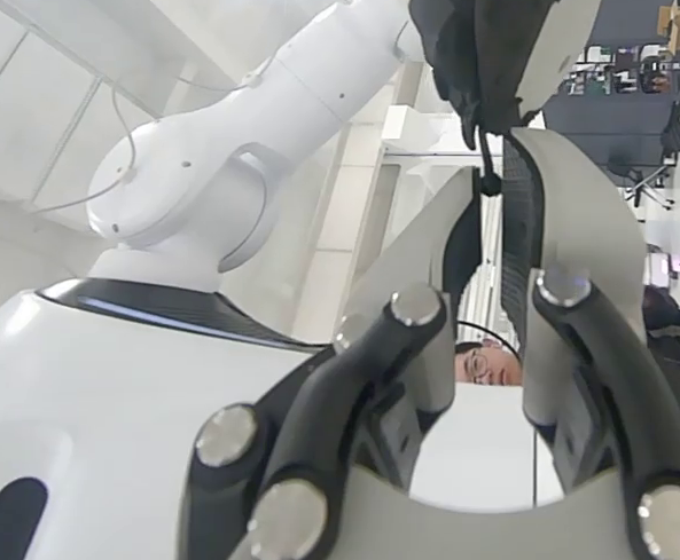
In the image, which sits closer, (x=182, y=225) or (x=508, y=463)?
(x=508, y=463)

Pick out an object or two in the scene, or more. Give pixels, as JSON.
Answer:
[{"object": "thin black zip tie", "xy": [489, 173]}]

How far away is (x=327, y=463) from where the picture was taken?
0.072m

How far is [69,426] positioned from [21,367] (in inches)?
2.14

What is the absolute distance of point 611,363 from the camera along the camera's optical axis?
7.1 cm

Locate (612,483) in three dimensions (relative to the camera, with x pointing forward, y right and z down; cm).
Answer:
(6.3, 3.4, 2.5)

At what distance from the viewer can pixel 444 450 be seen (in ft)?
1.082

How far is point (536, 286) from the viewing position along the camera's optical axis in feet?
0.277

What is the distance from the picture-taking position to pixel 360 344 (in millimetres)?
91

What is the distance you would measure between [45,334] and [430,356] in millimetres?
362

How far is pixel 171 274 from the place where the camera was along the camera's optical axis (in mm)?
474

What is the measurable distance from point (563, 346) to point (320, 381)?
3.8 centimetres

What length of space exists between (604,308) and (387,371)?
0.120 feet

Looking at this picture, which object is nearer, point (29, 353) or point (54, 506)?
point (54, 506)

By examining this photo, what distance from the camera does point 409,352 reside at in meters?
0.089

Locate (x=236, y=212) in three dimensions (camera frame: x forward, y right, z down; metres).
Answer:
(0.499, -0.086, -0.065)

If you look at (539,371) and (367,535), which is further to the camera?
(539,371)

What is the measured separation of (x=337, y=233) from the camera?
208.26 inches
